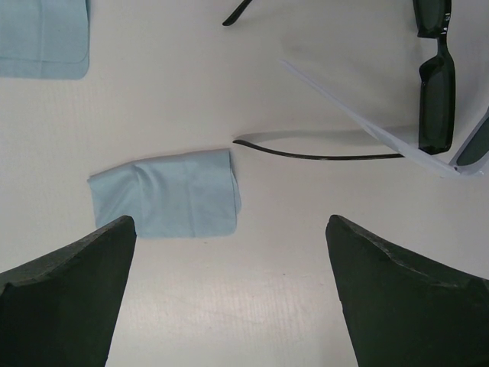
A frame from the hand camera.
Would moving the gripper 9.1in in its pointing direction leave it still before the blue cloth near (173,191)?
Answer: Nope
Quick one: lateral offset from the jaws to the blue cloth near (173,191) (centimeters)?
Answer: About 5.1cm left, I think.
